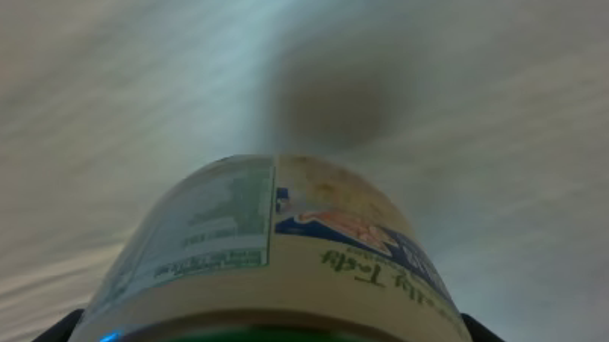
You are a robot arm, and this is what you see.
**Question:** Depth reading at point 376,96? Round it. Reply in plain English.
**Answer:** Point 376,96 sits about 27 centimetres away.

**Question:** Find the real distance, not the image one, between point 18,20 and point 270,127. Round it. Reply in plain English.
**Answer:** It's about 16 centimetres.

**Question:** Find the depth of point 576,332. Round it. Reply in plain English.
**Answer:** It's roughly 30 centimetres from the lens.

